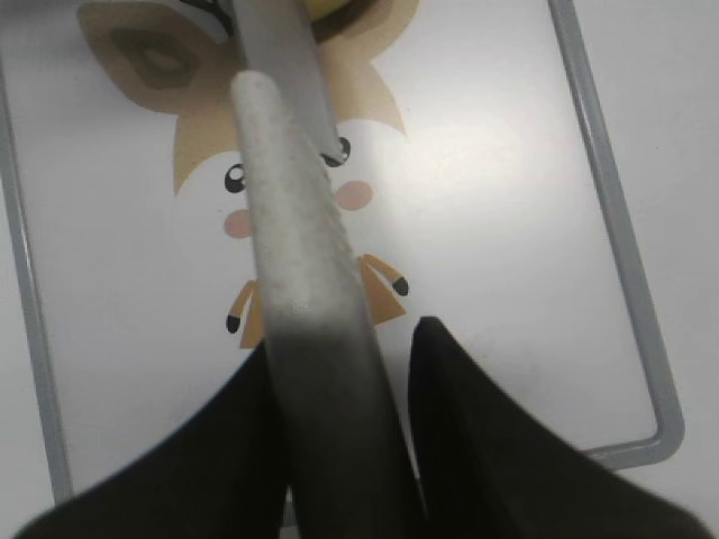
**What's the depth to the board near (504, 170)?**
19.7 cm

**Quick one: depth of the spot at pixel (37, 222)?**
23.1 cm

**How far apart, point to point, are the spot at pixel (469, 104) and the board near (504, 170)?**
2.7 cm

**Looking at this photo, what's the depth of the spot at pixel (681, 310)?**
18.5 cm

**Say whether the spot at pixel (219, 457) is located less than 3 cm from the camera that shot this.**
no

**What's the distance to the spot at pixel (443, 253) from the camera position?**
19.9 cm

